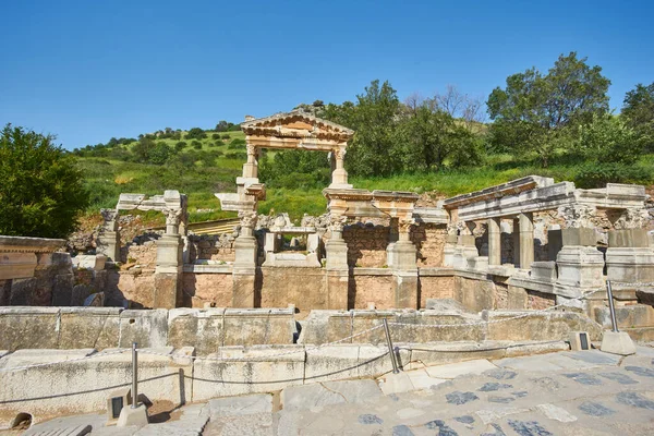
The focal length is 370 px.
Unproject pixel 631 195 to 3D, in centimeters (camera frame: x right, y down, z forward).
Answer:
(736, -54, 894)

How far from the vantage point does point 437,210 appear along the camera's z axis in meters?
15.6

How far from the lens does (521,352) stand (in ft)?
18.5

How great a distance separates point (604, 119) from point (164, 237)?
27684 millimetres

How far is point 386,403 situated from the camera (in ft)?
14.2

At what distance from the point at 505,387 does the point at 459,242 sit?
34.3ft

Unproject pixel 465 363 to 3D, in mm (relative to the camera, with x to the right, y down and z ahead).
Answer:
(1972, 2065, 5250)

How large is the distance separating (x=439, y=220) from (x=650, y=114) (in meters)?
27.7

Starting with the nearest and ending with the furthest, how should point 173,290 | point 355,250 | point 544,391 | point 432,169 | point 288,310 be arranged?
point 544,391
point 288,310
point 173,290
point 355,250
point 432,169

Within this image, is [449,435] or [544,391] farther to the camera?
[544,391]

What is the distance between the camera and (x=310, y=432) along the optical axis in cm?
380

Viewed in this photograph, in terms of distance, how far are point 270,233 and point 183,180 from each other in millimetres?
27190

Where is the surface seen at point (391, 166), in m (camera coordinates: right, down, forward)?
(5.18, -4.13, 29.53)

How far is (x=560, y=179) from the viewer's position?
70.2ft

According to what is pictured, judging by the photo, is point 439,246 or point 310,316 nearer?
point 310,316

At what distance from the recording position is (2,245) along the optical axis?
7.11 metres

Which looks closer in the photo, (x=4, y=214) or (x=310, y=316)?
(x=310, y=316)

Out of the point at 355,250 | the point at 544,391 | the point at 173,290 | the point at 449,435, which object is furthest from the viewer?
the point at 355,250

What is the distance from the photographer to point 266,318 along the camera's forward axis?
5.51 metres

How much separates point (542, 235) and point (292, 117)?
36.2 feet

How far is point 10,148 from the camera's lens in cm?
1474

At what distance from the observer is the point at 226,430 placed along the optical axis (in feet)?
12.9

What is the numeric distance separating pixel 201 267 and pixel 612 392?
11.5 m
